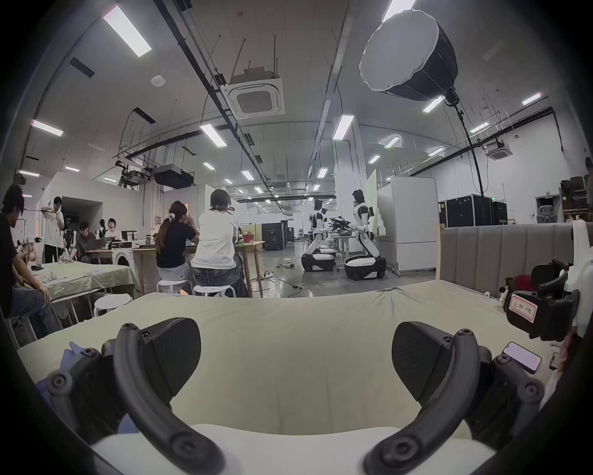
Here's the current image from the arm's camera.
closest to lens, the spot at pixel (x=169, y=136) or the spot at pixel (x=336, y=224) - the spot at pixel (x=336, y=224)
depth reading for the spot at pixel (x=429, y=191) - 257 cm
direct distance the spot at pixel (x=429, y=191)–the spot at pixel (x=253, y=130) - 624 cm
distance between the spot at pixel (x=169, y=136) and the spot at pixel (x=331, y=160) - 649 cm
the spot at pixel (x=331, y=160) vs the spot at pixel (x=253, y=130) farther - the spot at pixel (x=331, y=160)
